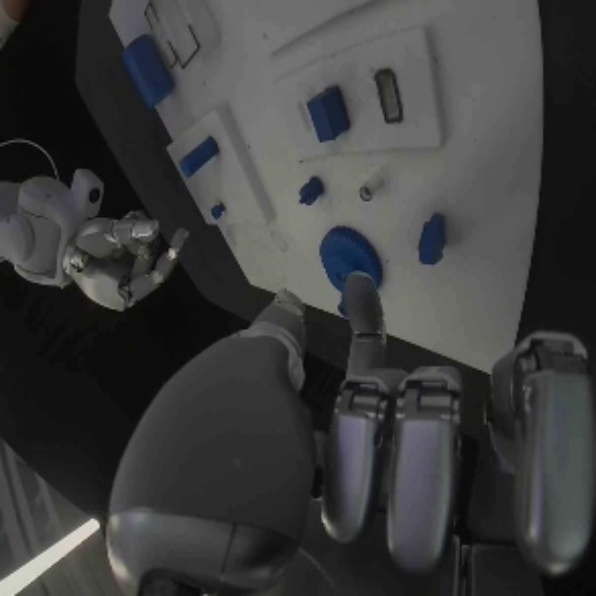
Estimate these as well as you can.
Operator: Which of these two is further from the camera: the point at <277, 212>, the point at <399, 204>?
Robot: point at <277, 212>
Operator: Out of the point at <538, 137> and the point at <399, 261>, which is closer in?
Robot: point at <538, 137>
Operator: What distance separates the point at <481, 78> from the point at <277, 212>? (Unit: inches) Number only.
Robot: 8.1
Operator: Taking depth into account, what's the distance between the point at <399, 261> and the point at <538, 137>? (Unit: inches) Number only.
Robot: 4.8
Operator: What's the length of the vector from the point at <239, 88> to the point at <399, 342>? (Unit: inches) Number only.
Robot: 9.1
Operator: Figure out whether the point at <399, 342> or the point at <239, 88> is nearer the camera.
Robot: point at <239, 88>
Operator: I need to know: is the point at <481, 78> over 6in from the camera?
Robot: Nope.
